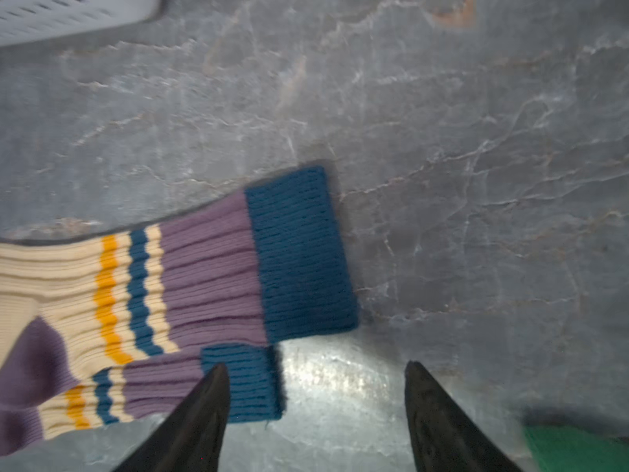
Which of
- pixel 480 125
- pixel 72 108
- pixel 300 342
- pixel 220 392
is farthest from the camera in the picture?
pixel 72 108

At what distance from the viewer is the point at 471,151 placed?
11.0cm

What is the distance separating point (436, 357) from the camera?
118 millimetres

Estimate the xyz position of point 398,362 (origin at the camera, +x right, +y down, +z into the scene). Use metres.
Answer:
(0.038, 0.054, 0.122)

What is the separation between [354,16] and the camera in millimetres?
120

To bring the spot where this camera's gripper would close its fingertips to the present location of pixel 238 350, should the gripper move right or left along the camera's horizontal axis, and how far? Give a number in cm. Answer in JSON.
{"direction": "left", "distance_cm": 4.0}

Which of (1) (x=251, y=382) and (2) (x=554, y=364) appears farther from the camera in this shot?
(1) (x=251, y=382)

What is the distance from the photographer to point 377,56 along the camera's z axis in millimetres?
118

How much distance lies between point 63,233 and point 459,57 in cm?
24.3

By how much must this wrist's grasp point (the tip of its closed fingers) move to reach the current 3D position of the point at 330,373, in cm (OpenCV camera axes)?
(0.7, 1.4, 3.4)

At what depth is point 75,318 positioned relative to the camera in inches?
6.27

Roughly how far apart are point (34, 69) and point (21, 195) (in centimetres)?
7.9

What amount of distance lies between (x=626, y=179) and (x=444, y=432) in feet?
0.36

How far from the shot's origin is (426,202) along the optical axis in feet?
0.38

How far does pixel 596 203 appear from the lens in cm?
10.1

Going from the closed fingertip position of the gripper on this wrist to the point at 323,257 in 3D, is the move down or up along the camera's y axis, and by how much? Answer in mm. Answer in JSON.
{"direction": "up", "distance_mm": 39}

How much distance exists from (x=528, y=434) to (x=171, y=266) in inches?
7.06

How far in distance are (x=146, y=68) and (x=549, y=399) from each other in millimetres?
247

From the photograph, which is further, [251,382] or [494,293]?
[251,382]

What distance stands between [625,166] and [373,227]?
9.4cm

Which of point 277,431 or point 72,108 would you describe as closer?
point 277,431

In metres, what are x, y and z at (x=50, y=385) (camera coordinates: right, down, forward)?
(-0.156, 0.083, 0.159)

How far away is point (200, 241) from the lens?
0.15 meters

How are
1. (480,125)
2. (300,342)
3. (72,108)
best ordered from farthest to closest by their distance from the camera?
1. (72,108)
2. (300,342)
3. (480,125)

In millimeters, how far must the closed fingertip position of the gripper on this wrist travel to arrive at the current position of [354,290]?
42

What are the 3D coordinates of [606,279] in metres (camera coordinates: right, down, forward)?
(0.111, 0.015, 0.101)

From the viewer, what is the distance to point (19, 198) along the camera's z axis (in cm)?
18.1
